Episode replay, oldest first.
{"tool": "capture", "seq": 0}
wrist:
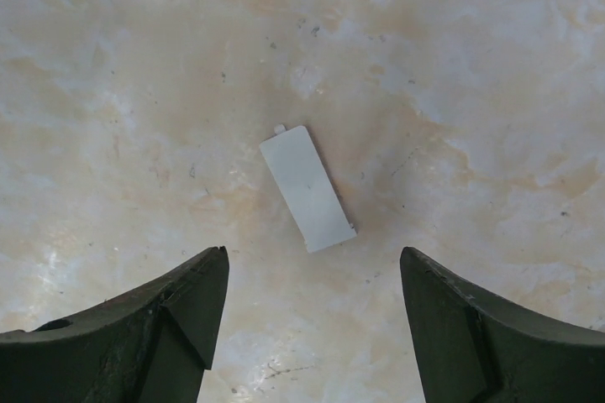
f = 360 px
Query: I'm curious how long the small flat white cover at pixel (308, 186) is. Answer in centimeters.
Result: The true length of the small flat white cover at pixel (308, 186), not its pixel size, is 6.5 cm.
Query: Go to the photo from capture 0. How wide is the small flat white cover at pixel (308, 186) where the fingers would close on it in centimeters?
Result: The real width of the small flat white cover at pixel (308, 186) is roughly 2.5 cm.
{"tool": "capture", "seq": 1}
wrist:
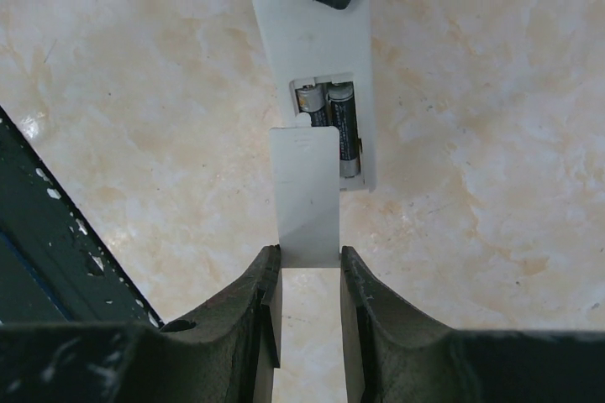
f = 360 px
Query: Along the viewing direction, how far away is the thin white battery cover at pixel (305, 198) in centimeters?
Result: The distance between the lens and the thin white battery cover at pixel (305, 198) is 13.4 cm.
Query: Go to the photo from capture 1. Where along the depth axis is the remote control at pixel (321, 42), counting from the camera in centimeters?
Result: In camera coordinates, the remote control at pixel (321, 42) has a depth of 11.6 cm.
